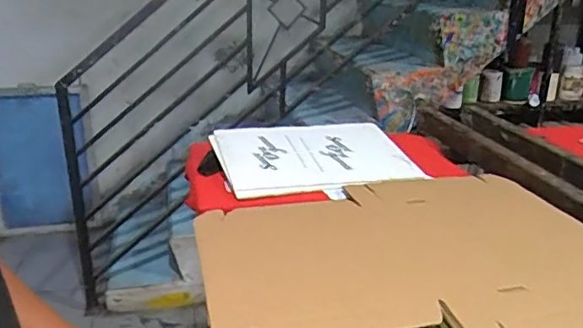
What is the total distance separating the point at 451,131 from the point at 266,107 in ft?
3.889

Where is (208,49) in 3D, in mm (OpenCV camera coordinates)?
(-404, -556, 2623)

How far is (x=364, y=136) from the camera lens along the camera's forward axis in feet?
4.272

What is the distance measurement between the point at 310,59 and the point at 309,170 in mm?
1671

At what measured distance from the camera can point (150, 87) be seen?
271.7 centimetres

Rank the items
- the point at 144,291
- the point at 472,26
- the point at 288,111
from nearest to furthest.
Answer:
the point at 472,26
the point at 144,291
the point at 288,111

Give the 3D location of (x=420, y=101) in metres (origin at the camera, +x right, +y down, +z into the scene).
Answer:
(0.478, -0.233, 2.005)

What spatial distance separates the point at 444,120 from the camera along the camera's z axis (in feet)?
4.816

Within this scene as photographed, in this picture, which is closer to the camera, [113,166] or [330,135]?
[330,135]

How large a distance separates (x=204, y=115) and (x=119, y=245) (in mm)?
726

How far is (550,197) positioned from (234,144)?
648 mm

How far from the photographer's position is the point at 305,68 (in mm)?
2719

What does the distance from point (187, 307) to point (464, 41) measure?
1480 mm

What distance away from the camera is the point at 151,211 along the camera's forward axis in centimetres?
254.3

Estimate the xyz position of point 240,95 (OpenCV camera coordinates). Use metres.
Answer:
(-0.244, -0.329, 2.583)

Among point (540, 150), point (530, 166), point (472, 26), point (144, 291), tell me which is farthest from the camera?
point (144, 291)

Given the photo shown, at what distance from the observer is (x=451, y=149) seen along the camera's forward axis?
1.378m

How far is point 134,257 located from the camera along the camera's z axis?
230.6cm

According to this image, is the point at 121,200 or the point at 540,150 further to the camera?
the point at 121,200

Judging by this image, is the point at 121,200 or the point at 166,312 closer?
the point at 166,312

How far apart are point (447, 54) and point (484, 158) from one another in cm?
81.6

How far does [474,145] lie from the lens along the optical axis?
130.3 cm

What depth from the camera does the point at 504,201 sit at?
0.985 metres
